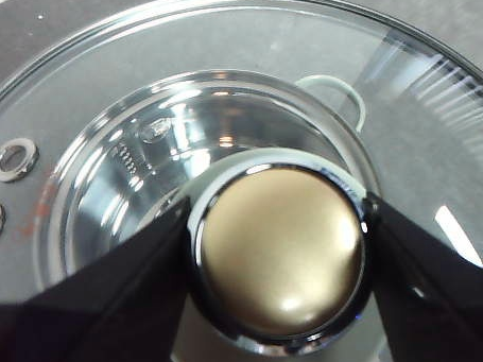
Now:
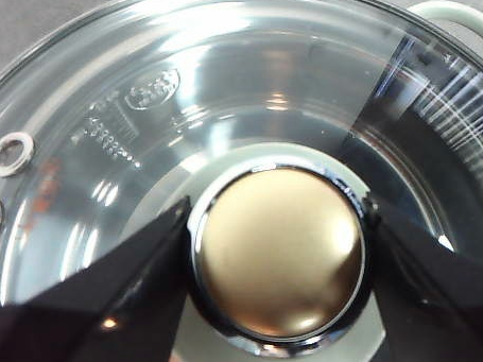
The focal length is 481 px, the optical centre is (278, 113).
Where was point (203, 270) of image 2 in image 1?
moved
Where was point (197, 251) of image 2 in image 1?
moved
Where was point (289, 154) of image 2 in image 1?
moved
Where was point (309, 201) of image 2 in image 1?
moved
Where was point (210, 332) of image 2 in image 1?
moved
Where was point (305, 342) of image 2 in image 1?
moved
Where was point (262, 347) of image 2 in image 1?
moved
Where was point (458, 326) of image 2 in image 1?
on the gripper
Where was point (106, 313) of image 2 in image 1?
on the gripper
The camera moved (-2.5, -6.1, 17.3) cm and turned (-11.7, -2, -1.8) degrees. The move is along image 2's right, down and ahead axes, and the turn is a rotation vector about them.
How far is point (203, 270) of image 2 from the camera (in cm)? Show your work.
In image 1: it moved, so can't triangulate
Depth by eye ~ 10.4 cm
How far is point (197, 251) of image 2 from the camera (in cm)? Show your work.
In image 1: it moved, so can't triangulate
Depth by eye ~ 10.5 cm
